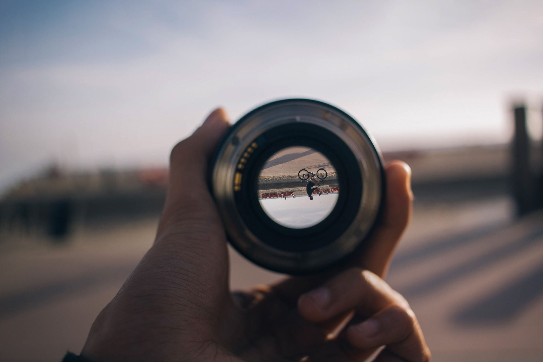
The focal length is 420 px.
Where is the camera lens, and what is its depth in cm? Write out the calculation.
Location: (297, 185)
Edges: (269, 104), (326, 267)
Apparent size = sqrt((326 - 269)**2 + (267 - 104)**2) = 173 px
True size ~ 7.1 cm
Depth = focal length * true size / apparent size = 420 * 7.1 / 173 = 17.2 cm
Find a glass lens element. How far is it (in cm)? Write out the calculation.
Location: (298, 187)
Edges: (288, 226), (308, 147)
Apparent size = sqrt((308 - 288)**2 + (226 - 147)**2) = 81 px
True size ~ 3.2 cm
Depth = focal length * true size / apparent size = 420 * 3.2 / 81 = 16.6 cm
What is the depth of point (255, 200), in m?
0.172
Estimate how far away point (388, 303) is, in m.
0.177
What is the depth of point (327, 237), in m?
0.174
